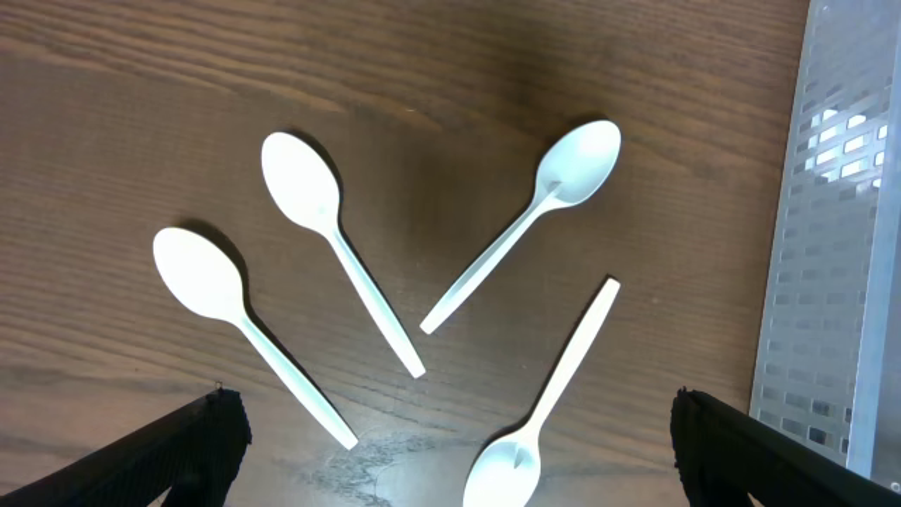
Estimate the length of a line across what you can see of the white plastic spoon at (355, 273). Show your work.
Real size ≈ 16.9 cm
Endpoints: (271, 134), (417, 376)
Size in pixels = √((417 - 271)² + (376 - 134)²) = 283 px
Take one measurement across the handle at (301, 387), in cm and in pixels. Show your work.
Real size ≈ 10.0 cm
Endpoints: (240, 320), (354, 445)
Size in pixels = √((354 - 240)² + (445 - 320)²) = 169 px
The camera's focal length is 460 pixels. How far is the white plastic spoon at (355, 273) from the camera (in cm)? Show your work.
Distance from the camera = focal length × real size / size in pixels = 460 × 16.9 / 283 = 27.5 cm
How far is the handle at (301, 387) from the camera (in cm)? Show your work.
Distance from the camera = focal length × real size / size in pixels = 460 × 10.0 / 169 = 27.2 cm
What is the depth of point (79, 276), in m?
0.278
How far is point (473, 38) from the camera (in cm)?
29.7
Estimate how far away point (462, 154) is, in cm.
28.9
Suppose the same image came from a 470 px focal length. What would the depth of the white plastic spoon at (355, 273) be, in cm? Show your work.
Distance from the camera = focal length × real size / size in pixels = 470 × 16.9 / 283 = 28.1 cm
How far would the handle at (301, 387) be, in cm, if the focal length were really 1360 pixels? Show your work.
Distance from the camera = focal length × real size / size in pixels = 1360 × 10.0 / 169 = 80.5 cm
